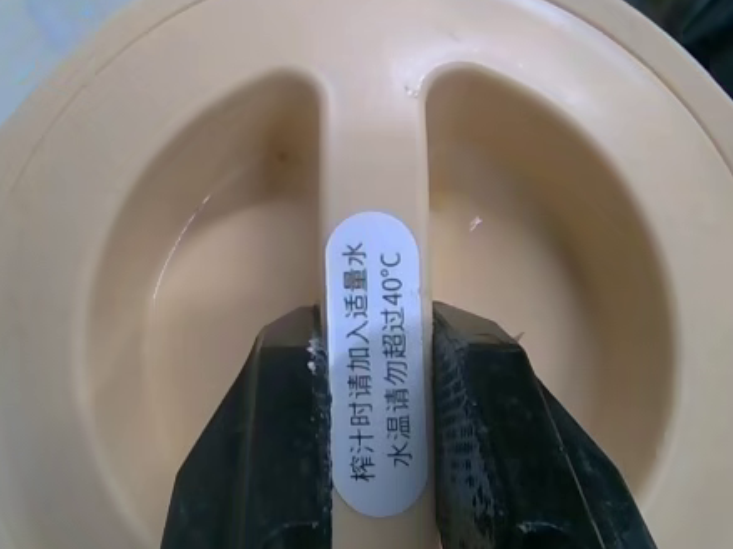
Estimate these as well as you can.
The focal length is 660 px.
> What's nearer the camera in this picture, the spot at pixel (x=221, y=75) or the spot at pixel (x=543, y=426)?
the spot at pixel (x=543, y=426)
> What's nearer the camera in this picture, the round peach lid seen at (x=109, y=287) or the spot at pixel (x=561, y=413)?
the spot at pixel (x=561, y=413)
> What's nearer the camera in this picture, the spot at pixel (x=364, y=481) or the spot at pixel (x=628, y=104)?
the spot at pixel (x=364, y=481)
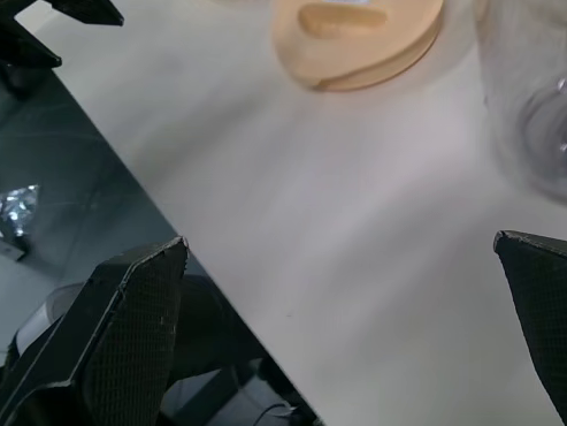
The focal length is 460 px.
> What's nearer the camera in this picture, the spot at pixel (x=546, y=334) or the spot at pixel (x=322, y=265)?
the spot at pixel (x=546, y=334)
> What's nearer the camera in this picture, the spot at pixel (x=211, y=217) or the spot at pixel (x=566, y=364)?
the spot at pixel (x=566, y=364)
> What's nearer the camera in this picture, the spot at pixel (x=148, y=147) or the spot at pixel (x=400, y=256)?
the spot at pixel (x=400, y=256)
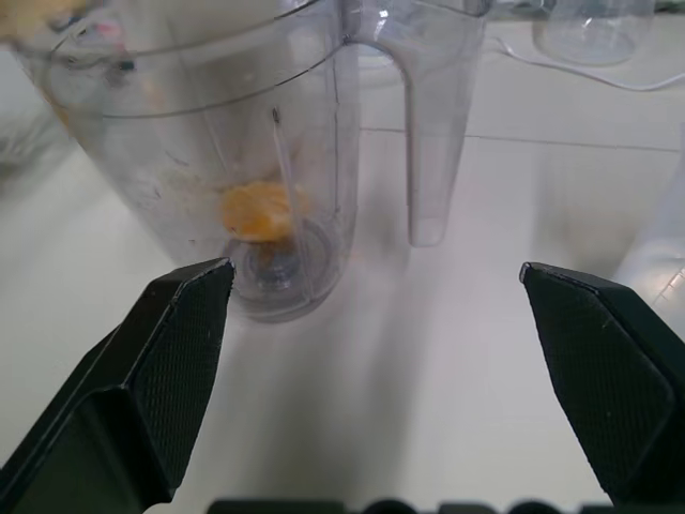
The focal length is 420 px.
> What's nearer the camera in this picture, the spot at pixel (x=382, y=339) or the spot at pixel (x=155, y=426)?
the spot at pixel (x=155, y=426)
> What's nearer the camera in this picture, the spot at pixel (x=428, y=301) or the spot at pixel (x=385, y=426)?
the spot at pixel (x=385, y=426)
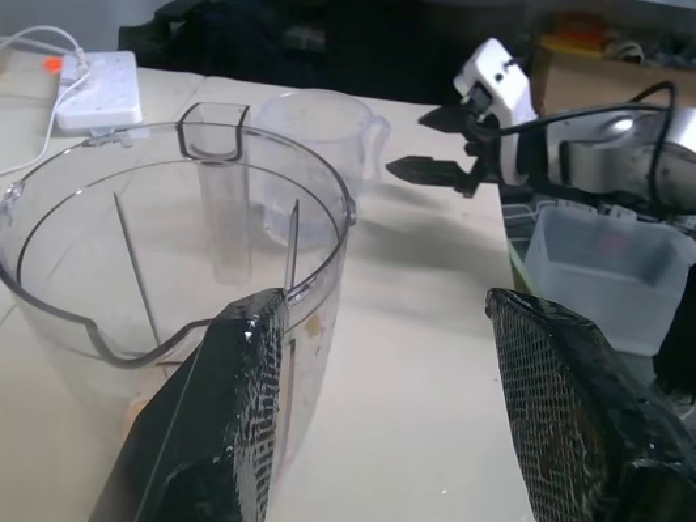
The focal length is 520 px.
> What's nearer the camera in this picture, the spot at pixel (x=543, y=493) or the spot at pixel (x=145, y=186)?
the spot at pixel (x=543, y=493)
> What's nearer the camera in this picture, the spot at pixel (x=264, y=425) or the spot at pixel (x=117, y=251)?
the spot at pixel (x=264, y=425)
